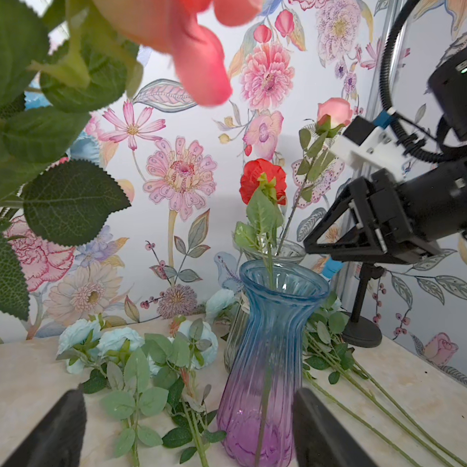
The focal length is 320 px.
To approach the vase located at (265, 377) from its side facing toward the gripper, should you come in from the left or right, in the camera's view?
left

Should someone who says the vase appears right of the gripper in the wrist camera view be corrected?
no

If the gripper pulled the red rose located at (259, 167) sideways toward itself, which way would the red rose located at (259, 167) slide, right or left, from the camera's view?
left

